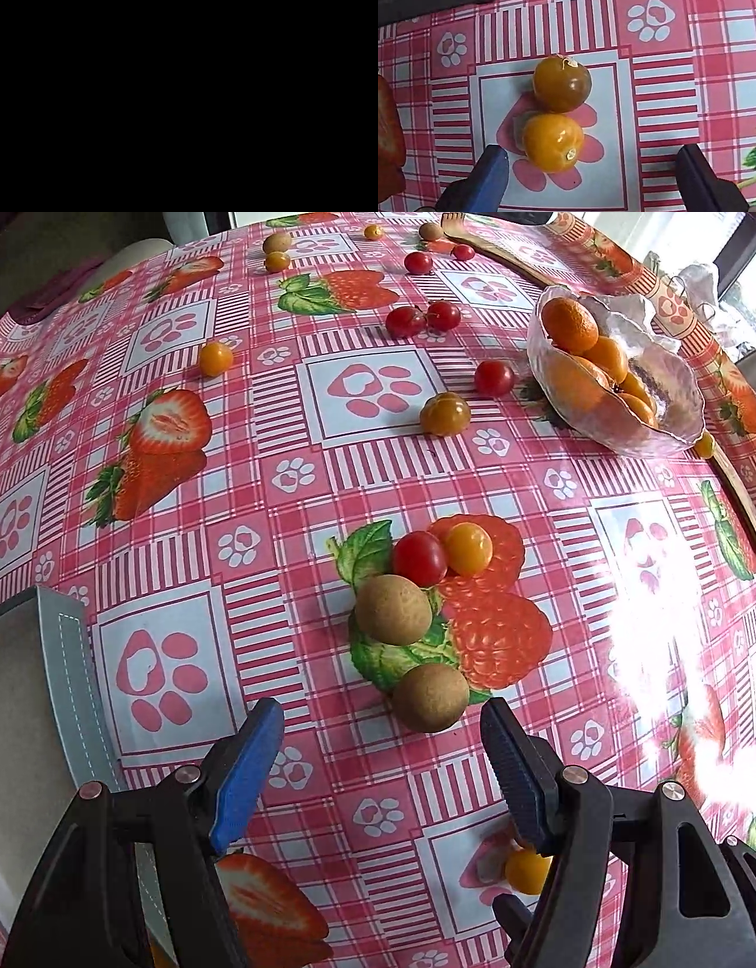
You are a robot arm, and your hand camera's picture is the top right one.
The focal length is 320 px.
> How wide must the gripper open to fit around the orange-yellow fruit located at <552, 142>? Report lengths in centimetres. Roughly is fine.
About 2 cm.
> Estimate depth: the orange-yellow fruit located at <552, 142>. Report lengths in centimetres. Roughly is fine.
Looks like 12 cm.
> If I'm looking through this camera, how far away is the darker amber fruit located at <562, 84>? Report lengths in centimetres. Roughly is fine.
Approximately 12 cm.
